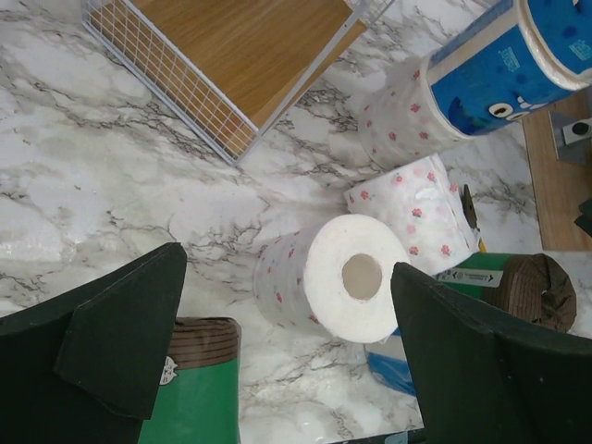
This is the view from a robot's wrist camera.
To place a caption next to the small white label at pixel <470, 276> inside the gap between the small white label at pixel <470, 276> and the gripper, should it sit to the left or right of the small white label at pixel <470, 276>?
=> left
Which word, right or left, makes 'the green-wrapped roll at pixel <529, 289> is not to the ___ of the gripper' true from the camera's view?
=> left
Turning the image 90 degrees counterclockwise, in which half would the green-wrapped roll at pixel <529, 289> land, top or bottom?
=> top
